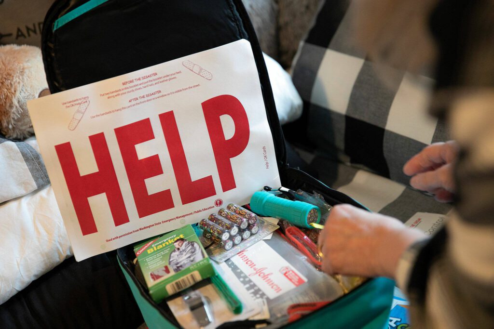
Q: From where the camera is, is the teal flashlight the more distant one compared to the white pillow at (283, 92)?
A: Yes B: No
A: B
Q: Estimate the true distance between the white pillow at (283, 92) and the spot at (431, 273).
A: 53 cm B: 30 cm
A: A
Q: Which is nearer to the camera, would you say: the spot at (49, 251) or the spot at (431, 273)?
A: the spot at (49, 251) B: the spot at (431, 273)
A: B
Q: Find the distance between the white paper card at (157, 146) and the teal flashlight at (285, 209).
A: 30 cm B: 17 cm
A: B
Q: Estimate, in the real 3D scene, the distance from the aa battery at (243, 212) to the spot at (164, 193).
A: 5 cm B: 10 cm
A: B
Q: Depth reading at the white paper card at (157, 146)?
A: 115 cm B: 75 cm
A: B
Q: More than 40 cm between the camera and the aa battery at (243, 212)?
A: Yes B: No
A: A
